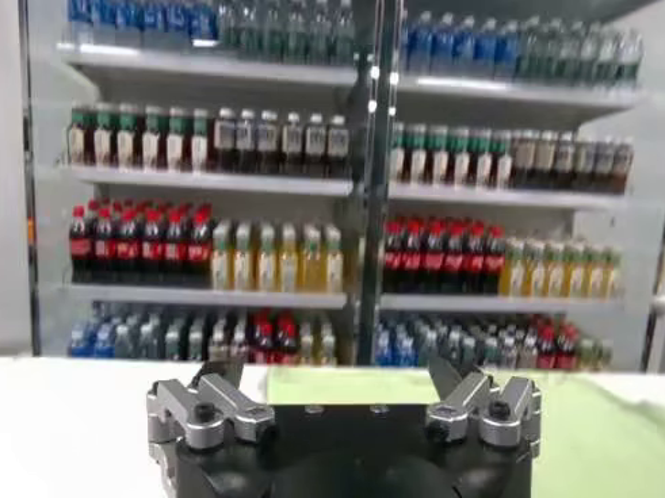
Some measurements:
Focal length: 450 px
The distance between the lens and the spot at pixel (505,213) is 1.49 m.
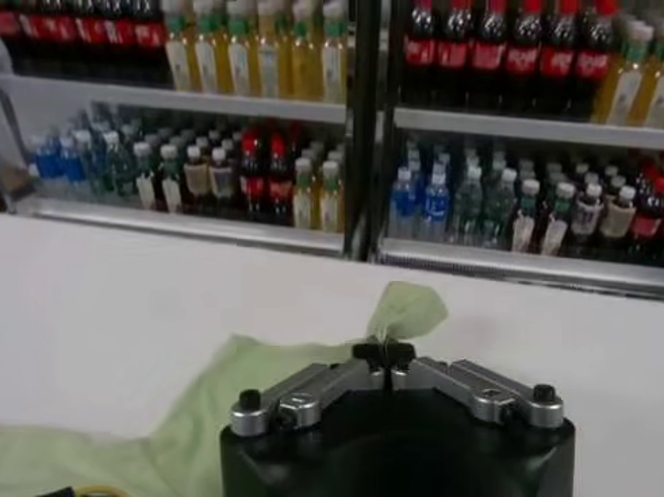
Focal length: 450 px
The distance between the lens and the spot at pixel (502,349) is 0.29 m.
